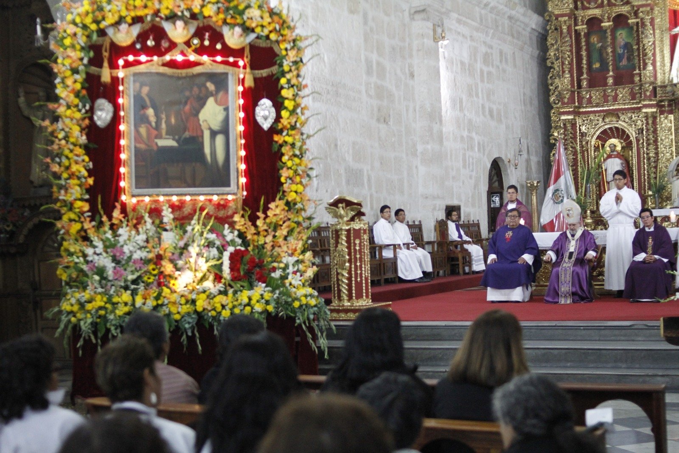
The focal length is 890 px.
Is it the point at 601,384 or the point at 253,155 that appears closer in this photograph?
the point at 601,384

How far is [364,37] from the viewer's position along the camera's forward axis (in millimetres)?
13992

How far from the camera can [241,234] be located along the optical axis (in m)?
7.51

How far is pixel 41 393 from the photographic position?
279 cm

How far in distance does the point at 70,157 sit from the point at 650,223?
6.64m

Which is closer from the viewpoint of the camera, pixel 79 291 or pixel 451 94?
pixel 79 291

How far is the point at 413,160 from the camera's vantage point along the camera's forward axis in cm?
1555

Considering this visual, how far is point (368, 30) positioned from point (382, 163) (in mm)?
2128

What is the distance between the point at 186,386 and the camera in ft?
13.5

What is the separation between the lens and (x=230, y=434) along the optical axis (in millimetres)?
2314

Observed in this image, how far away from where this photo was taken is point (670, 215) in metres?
11.9

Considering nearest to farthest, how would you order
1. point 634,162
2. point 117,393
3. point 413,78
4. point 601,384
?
point 117,393 < point 601,384 < point 413,78 < point 634,162

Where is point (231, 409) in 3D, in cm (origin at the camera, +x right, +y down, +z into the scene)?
(-28, 48, 232)

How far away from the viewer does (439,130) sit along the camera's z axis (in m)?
16.0

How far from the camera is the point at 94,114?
7422 millimetres

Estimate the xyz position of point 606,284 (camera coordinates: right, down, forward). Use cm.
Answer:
(336, 73, 1113)

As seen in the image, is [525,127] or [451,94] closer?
[451,94]

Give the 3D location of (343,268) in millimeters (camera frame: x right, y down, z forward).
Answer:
(41, 427, 8953)

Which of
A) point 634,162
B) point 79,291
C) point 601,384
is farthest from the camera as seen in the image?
point 634,162

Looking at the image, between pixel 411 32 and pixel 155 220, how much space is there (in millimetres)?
9463

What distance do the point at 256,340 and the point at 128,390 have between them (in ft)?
1.91

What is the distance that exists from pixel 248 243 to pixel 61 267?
1.53m

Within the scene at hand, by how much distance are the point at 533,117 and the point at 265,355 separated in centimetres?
1919
